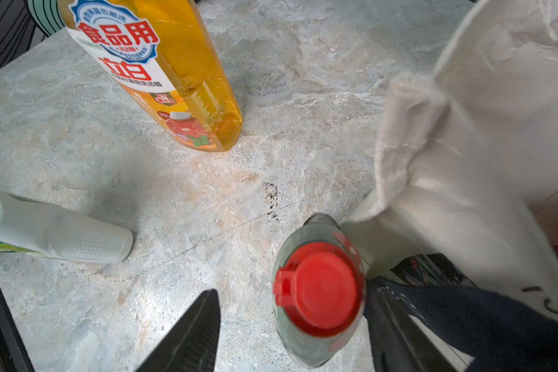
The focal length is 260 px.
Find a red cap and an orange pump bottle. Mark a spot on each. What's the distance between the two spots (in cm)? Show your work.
Red cap: at (316, 283), depth ≈ 8.5 cm
Orange pump bottle: at (129, 13), depth ≈ 16.2 cm
Gap in the image plane ≈ 16.5 cm
Depth gap = 16.2 − 8.5 = 7.7 cm
Distance = √(gap in the image plane² + depth gap²) = √(16.5² + 7.7²) = 18.2 cm
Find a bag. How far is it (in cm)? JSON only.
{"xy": [525, 47], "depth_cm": 13.8}
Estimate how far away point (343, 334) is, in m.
0.08
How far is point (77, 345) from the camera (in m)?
0.26
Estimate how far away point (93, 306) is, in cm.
27.6
